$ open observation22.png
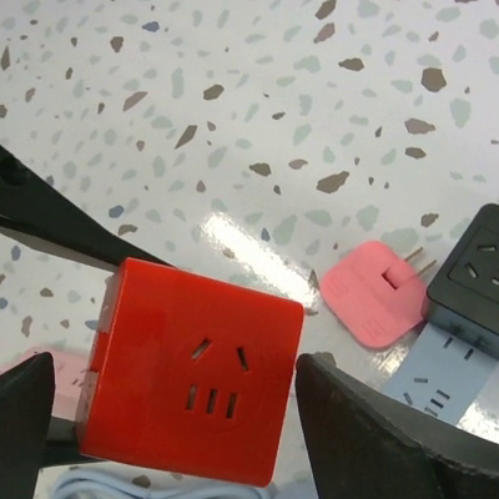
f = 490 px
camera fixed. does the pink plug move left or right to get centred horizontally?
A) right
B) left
B
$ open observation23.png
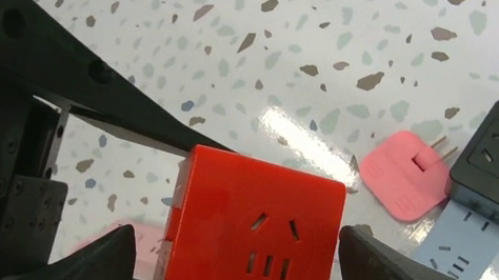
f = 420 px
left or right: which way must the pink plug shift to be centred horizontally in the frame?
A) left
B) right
A
